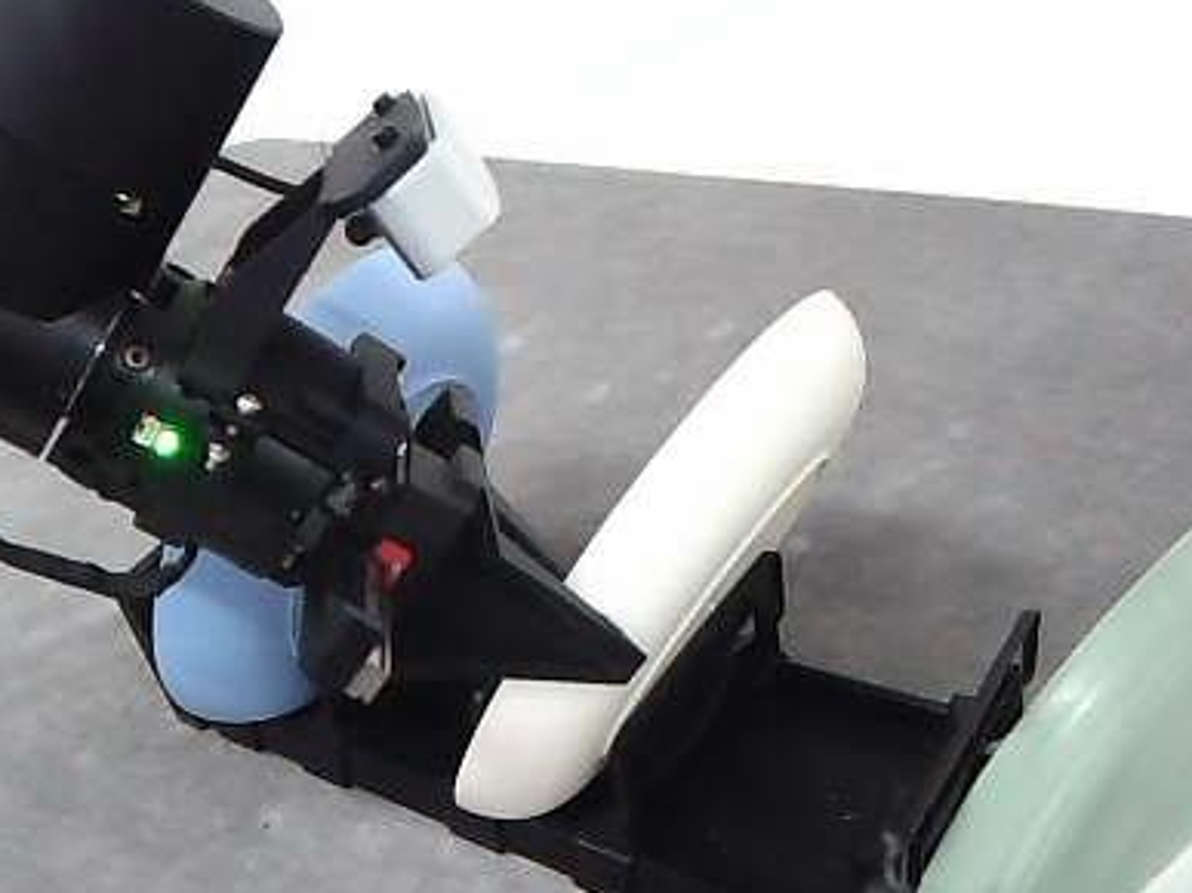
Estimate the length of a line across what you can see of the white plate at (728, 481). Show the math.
True span ≈ 17.8 cm
Edges: (471, 810), (854, 324)
Apparent span = √((854 − 471)² + (810 − 324)²) = 619 px
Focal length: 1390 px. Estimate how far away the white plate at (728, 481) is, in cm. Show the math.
Depth = focal length × true span ÷ apparent span = 1390 × 17.8 ÷ 619 = 40.0 cm
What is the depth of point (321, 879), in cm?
52.5
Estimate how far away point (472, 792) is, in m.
0.418
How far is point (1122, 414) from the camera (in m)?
0.606
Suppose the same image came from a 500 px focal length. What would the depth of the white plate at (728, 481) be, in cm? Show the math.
Depth = focal length × true span ÷ apparent span = 500 × 17.8 ÷ 619 = 14.4 cm
